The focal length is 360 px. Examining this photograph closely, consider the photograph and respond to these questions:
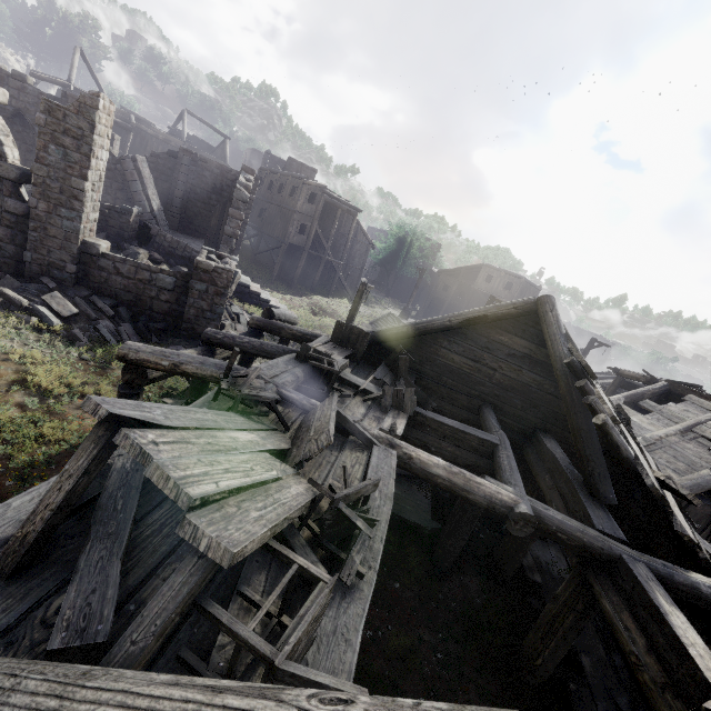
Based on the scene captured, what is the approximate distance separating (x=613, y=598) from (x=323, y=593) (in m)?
5.26

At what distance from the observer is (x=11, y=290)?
10.4 metres

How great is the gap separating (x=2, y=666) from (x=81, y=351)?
10592 millimetres

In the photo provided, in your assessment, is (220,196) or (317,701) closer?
(317,701)

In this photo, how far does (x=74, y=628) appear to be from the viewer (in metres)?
1.88

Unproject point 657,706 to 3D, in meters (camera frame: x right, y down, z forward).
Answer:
(3.38, 3.92, 3.98)

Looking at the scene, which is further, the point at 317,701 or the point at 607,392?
the point at 607,392

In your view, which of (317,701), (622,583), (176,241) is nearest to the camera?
(317,701)

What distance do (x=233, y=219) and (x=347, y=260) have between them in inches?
884

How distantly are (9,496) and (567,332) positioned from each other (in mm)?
11849

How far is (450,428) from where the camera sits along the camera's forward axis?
7453 millimetres

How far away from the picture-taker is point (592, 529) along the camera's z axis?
5594 mm

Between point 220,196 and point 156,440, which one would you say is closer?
point 156,440

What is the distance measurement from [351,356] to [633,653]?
7.25 metres

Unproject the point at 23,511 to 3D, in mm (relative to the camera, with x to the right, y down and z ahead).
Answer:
(-2492, 1173, 2672)

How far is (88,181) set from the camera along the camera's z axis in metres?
10.9

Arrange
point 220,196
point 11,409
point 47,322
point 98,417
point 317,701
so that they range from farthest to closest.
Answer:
point 220,196 → point 47,322 → point 11,409 → point 98,417 → point 317,701

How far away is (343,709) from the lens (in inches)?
40.1

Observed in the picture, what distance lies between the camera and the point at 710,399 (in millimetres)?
14734

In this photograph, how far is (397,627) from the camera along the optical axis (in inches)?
263

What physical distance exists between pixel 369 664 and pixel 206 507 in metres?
5.23

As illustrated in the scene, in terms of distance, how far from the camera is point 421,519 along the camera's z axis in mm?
9094

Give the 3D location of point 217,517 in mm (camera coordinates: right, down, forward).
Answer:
(-829, 969, 2131)
